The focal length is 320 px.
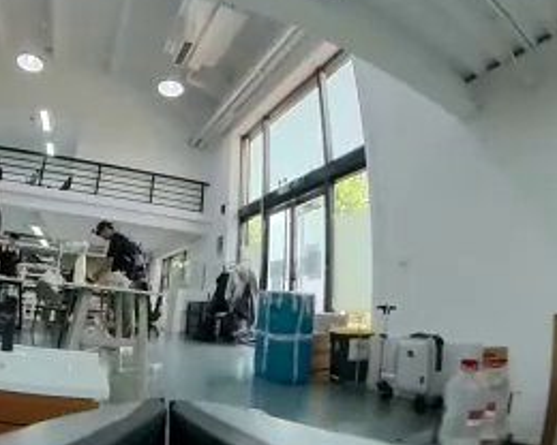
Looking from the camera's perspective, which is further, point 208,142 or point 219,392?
point 208,142

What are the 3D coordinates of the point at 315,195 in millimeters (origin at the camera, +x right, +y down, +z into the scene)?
(574, -405, 5115)

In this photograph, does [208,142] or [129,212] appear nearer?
[129,212]

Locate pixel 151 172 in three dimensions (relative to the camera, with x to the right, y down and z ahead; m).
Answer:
(-2.615, -1.103, 6.406)

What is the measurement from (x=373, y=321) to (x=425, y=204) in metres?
1.236

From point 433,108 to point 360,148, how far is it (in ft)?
4.046

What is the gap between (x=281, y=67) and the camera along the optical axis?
5.526 m

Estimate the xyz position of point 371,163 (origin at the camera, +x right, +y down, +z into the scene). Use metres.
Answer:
(1.073, -0.663, 3.846)

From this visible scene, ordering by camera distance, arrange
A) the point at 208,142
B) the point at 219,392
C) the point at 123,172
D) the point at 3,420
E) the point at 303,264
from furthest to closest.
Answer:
the point at 208,142 > the point at 123,172 > the point at 303,264 > the point at 219,392 > the point at 3,420

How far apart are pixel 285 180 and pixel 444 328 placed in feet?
11.698

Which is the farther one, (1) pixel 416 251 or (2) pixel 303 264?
(2) pixel 303 264

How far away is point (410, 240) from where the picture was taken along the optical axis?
333.2 centimetres

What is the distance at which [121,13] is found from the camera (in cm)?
480.0

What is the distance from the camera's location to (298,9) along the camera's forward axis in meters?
1.796

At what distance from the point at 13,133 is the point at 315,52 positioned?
20.014ft

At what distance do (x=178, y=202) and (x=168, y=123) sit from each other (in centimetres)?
182.7

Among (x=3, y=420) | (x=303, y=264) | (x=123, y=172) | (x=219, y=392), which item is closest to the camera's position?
(x=3, y=420)

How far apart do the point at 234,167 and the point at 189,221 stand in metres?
1.503

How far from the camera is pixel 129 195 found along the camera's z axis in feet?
20.044

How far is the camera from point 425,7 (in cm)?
207.6

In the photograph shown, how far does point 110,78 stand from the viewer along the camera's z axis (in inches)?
239.82

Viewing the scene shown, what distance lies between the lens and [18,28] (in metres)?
4.508

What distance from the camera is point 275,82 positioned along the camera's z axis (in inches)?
225.35
